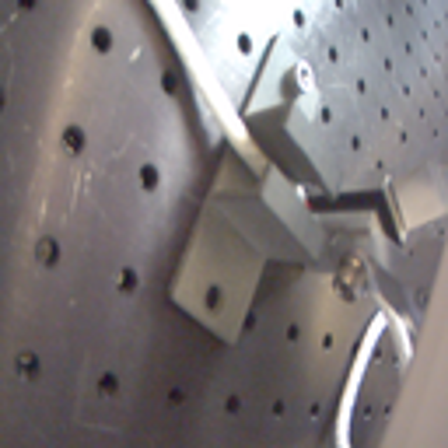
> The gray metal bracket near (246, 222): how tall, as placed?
28 mm
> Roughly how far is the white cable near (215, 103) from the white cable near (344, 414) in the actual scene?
119 mm
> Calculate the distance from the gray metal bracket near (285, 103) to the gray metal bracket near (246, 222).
31 mm
